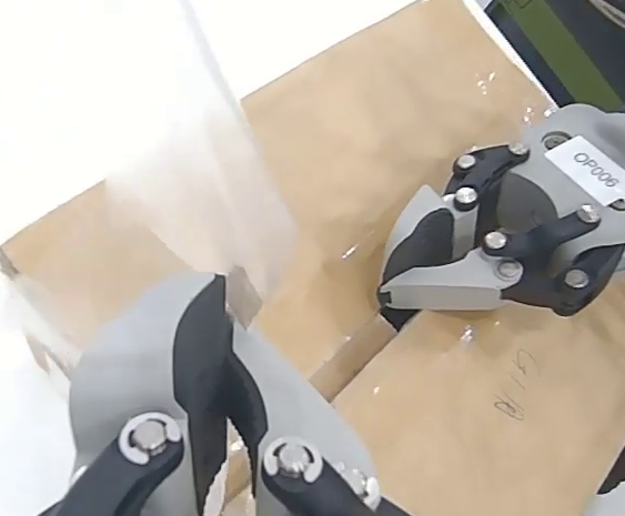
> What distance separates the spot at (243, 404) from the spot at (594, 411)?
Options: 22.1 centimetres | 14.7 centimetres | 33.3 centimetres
22.1 centimetres
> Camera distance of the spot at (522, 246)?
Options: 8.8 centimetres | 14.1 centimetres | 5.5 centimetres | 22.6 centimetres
22.6 centimetres
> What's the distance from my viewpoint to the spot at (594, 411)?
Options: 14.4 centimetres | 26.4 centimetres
26.4 centimetres
